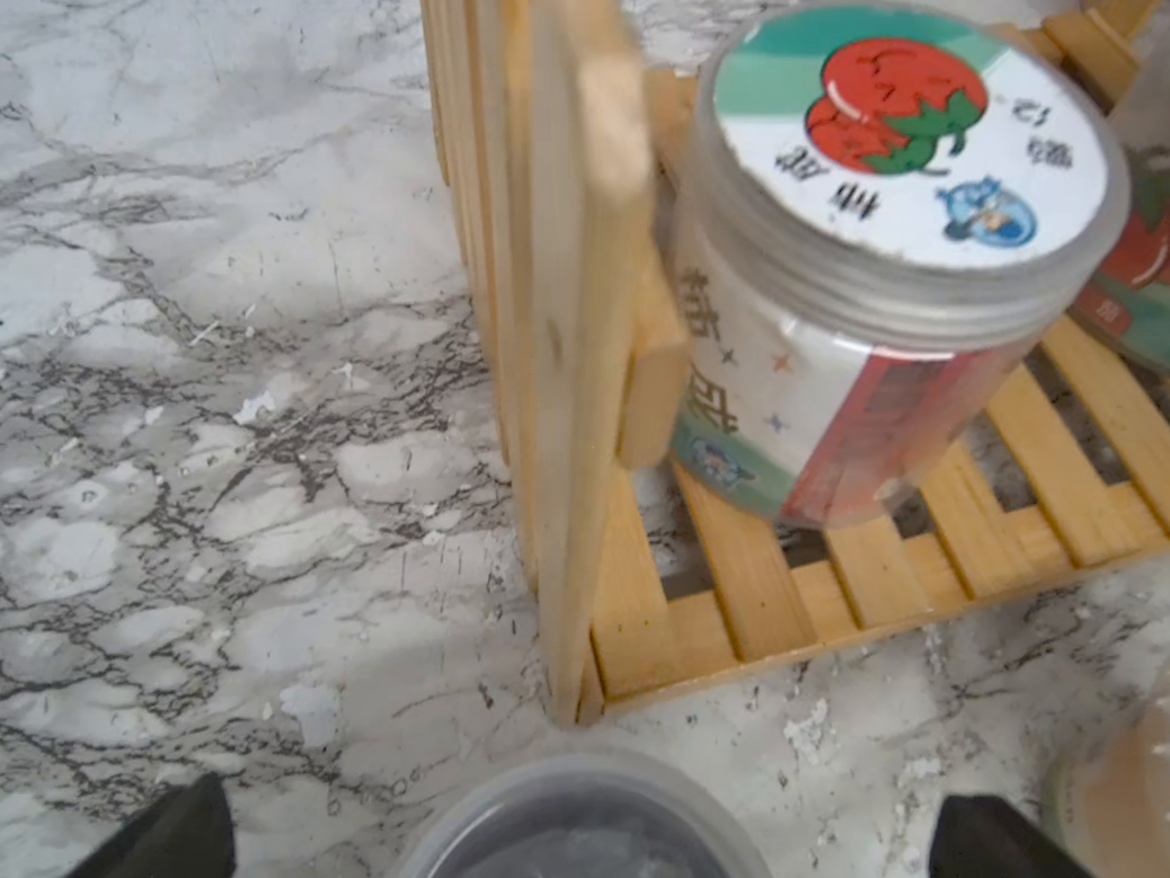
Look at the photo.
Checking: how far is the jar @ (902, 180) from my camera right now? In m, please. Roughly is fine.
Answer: About 0.14m
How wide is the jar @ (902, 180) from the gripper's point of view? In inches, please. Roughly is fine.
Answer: About 3in
